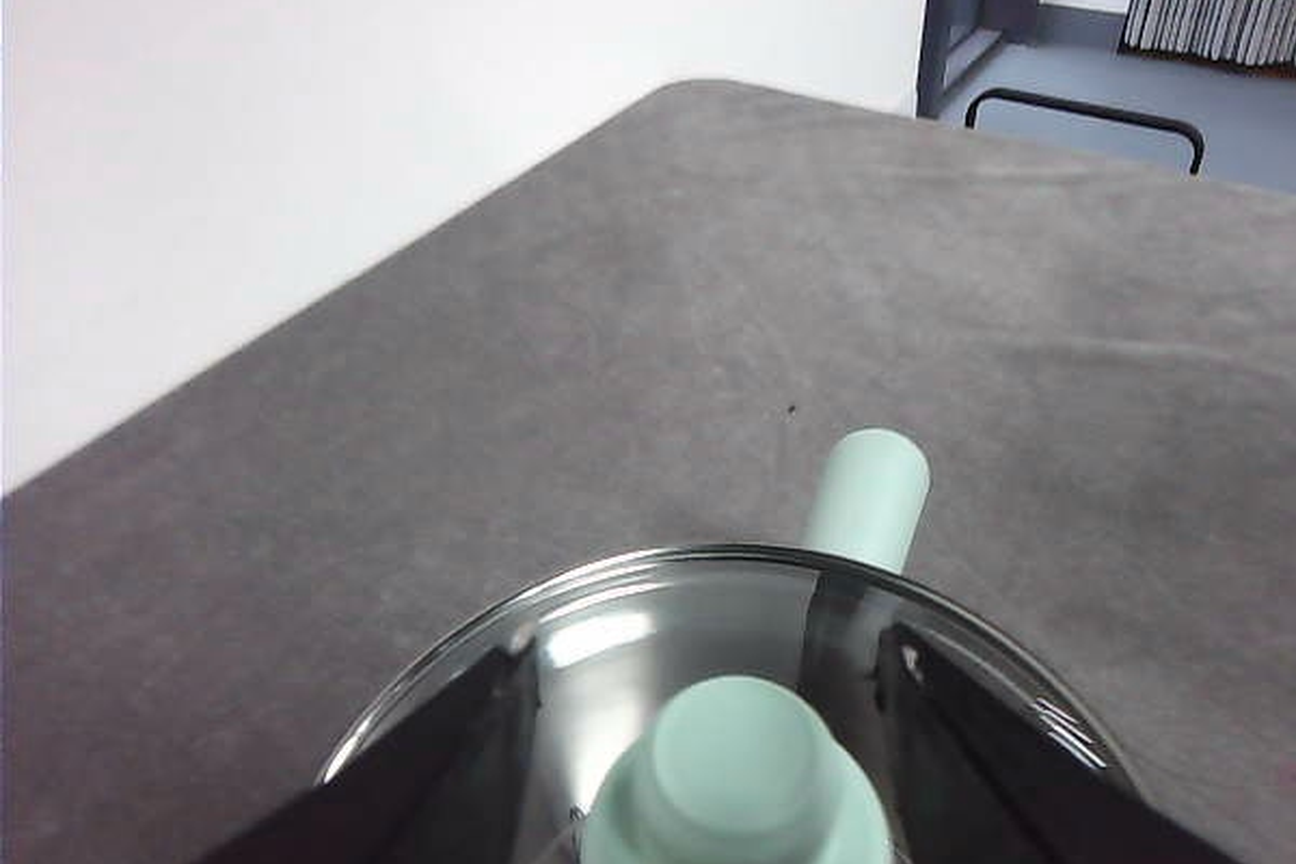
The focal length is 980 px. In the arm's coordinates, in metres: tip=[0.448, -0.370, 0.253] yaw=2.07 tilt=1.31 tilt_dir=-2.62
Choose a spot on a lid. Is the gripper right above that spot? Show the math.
Lid: at (735, 804)
Spot straight below the gripper: (731, 799)
Error right in the image: about 0.001 m
Error up in the image: about 0.000 m
Image right, in the arm's axes = (cos(yaw), sin(yaw)) = (cos(2.07), sin(2.07)) = (-0.479, 0.878)
Image up, in the arm's axes = (-sin(yaw), cos(yaw)) = (-0.878, -0.479)
Move = error right * image right + error up * image up = 0.001 * (-0.479, 0.878) + 0.000 * (-0.878, -0.479) = (0.000, 0.001) m
Goal = tip + move = (0.448, -0.370) + (0.000, 0.001) = (0.448, -0.369) m
Distance to move = sqrt(0.000^2 + 0.001^2) = 0.001 m
Lined up (within 0.02 m)? 0.001 < 0.02, so yes
